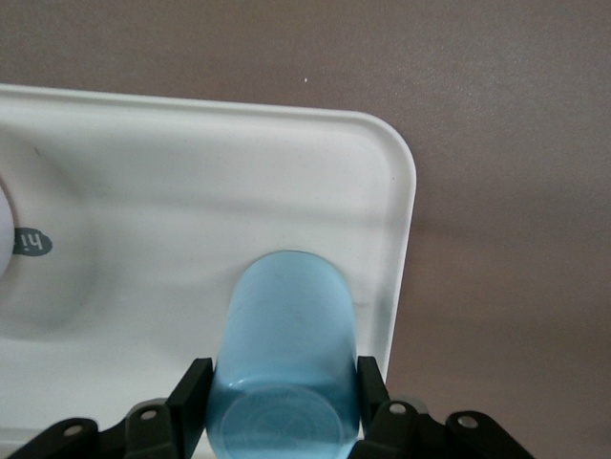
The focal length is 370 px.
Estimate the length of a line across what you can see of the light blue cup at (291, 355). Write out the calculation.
Physical size ≈ 5.3 cm
Edges: (219, 355), (354, 355)
Size in pixels = 354 - 219 = 135 px
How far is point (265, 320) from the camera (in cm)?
14.7
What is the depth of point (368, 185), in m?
0.19
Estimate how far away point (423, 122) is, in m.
0.18
